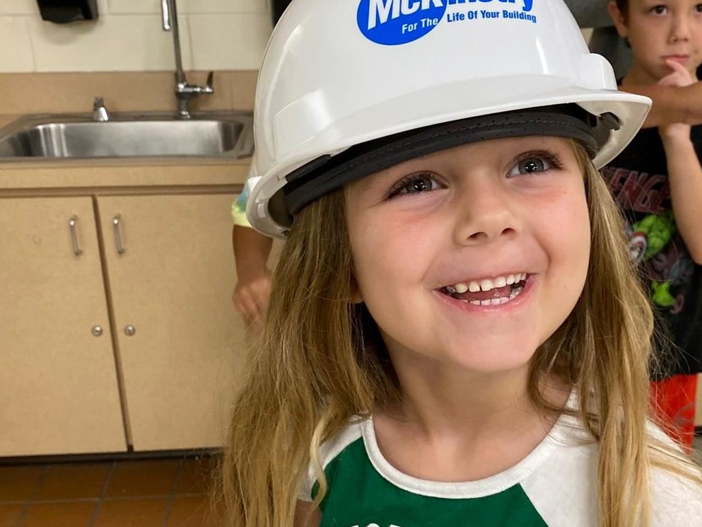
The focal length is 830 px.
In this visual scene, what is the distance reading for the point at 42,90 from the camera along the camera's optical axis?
2477 millimetres

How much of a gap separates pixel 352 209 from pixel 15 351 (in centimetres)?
172

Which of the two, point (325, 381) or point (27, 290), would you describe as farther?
point (27, 290)

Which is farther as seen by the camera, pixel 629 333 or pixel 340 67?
pixel 629 333

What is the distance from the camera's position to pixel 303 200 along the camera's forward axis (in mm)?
688

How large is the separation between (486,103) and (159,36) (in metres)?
2.01

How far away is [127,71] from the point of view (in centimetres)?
246

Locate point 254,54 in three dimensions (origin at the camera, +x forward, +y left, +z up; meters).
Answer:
(2.45, 0.27, 0.60)

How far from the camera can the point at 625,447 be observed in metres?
0.70

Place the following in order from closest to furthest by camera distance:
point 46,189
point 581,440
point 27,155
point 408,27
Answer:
1. point 408,27
2. point 581,440
3. point 46,189
4. point 27,155

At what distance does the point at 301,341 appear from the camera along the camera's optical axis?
85 cm

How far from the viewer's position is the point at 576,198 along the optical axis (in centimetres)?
68

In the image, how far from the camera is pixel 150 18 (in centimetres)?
241

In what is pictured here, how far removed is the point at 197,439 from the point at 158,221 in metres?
0.63

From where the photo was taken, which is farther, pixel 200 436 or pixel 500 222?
pixel 200 436

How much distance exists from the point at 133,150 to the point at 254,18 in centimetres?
51

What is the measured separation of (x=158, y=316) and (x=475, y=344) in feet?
5.21

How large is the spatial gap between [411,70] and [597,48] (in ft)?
3.84

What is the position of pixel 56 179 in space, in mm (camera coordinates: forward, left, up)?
(1979, 681, 193)

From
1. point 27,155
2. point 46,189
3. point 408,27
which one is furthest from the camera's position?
point 27,155

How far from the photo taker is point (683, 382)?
156 centimetres

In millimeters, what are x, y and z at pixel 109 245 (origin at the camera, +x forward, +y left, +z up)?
(2059, 584, 43)

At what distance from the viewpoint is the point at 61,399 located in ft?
7.25
